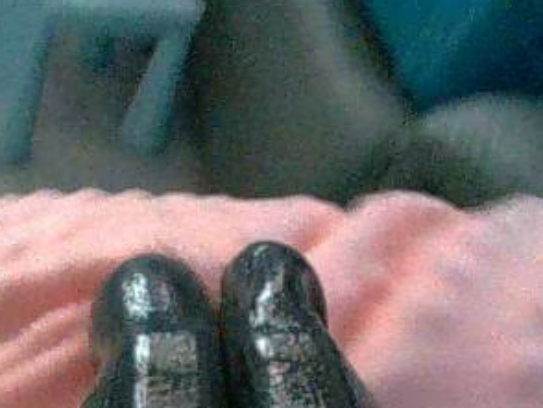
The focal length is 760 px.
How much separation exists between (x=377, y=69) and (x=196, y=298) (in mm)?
847

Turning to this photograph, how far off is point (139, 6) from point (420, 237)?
3.391 feet

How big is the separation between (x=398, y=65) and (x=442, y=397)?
2.672ft

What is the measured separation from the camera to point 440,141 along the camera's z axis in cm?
72.8

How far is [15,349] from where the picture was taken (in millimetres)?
116

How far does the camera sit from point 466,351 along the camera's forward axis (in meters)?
0.126

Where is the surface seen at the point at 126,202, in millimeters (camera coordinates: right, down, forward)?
(-33, -1, 169)

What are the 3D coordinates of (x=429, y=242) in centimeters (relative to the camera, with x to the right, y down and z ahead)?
(3.2, 0.8, 16.0)

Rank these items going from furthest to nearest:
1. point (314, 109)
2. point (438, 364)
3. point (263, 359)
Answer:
point (314, 109) > point (438, 364) > point (263, 359)

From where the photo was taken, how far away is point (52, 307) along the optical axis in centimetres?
12.6

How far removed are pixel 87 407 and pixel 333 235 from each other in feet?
0.305

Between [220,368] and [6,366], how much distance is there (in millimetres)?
50

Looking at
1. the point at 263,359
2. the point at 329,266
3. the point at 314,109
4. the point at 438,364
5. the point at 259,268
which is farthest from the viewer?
the point at 314,109

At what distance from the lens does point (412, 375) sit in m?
0.119

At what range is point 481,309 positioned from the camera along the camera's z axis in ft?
0.440

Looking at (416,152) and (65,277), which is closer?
(65,277)

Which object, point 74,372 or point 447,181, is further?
point 447,181

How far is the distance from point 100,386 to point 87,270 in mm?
62

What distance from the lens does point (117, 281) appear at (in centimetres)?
9.6

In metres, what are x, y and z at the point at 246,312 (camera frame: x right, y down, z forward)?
(-0.003, 0.012, 0.085)

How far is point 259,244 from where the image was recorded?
0.104 meters

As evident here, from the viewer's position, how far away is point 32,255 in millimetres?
149

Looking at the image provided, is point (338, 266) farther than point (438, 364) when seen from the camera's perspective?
Yes
